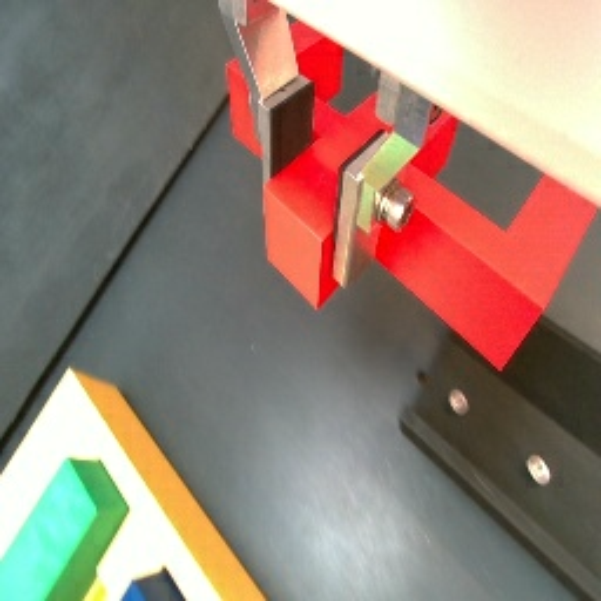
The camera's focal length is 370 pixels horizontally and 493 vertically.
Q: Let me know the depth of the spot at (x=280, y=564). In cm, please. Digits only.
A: 24.8
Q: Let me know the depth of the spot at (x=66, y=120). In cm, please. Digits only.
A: 32.0
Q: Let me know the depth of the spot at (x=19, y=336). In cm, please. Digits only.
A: 32.7
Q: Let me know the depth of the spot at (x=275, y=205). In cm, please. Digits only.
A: 14.7
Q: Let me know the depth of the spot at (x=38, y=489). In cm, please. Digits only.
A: 25.2
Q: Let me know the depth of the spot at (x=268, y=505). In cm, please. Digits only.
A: 26.1
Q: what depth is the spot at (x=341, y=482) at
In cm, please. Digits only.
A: 25.2
